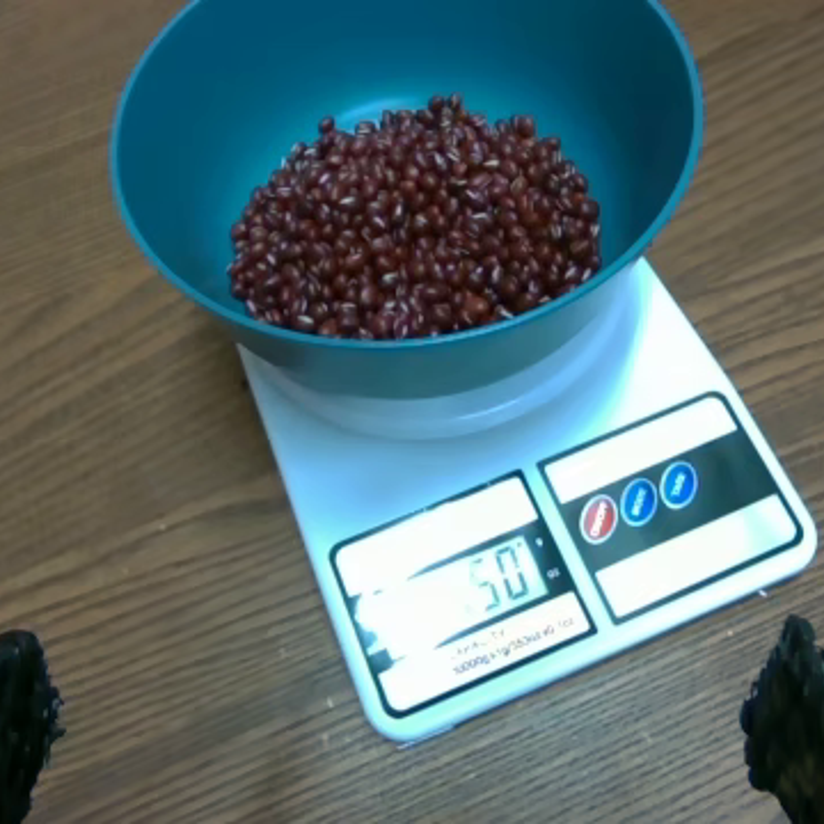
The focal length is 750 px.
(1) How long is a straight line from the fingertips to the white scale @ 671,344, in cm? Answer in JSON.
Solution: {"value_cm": 19.5}
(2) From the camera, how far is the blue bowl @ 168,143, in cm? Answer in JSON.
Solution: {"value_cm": 23.5}
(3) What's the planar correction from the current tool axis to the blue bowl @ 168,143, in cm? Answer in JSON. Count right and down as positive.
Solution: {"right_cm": -7.9, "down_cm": -4.6}
